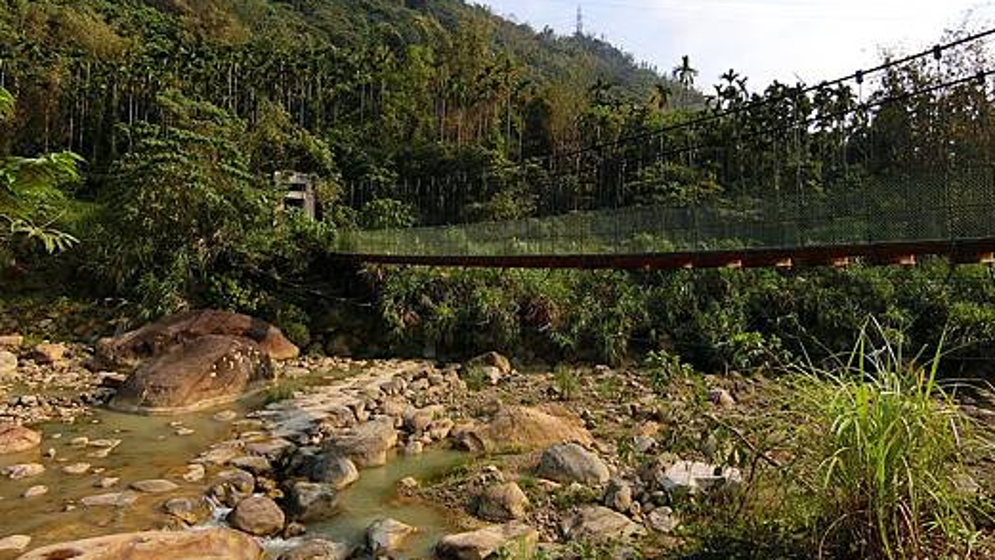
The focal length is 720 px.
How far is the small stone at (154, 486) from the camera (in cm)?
510.5
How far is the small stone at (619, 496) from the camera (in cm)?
460.9
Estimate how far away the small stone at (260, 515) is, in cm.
448.4
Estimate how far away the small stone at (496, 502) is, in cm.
471.1
